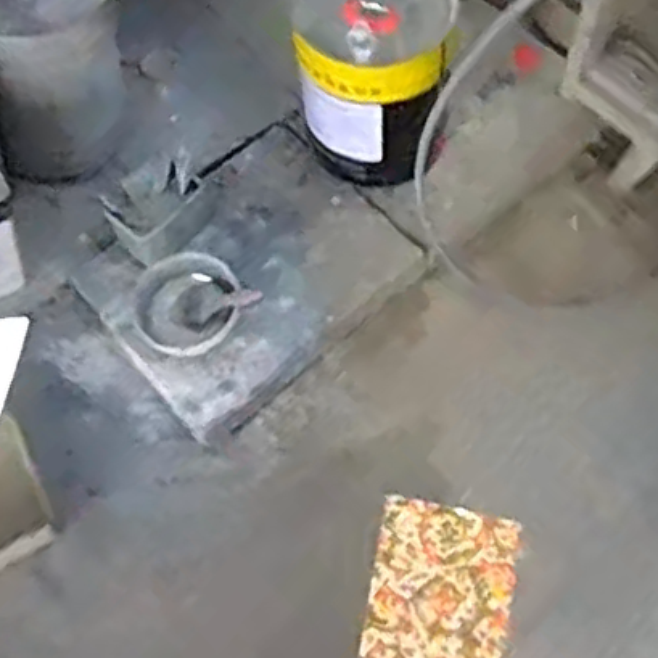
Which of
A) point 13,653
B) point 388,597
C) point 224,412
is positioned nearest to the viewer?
point 388,597

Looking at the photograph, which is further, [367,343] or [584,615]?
[367,343]

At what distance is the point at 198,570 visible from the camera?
1459 millimetres

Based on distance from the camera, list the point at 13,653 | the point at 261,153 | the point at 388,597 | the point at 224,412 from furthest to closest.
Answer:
1. the point at 261,153
2. the point at 224,412
3. the point at 13,653
4. the point at 388,597

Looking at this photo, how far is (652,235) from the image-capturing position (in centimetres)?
159.6

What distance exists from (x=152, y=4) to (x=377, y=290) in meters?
0.985

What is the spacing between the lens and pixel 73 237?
1.683 meters

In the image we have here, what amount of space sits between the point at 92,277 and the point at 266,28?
2.774 feet

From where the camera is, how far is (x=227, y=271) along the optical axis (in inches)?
60.34

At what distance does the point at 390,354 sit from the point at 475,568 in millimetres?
1194

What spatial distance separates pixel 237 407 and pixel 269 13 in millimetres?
1055

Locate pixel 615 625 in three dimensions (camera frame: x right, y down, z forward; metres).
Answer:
(0.402, 0.408, 1.392)

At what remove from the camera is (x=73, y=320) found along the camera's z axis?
5.302 feet

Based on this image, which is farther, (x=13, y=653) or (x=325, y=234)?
(x=325, y=234)

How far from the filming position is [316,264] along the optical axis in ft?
5.343

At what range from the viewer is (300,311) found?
5.240 ft

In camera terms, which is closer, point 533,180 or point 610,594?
point 610,594

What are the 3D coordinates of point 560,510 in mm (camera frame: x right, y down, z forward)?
(352, 269, 1479)

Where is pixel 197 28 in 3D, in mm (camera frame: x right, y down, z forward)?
(-319, -727, 2136)

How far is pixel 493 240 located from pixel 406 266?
15.7 centimetres

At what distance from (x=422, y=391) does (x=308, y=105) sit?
521 mm

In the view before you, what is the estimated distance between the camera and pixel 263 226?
1671 millimetres

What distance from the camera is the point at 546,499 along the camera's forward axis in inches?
58.62
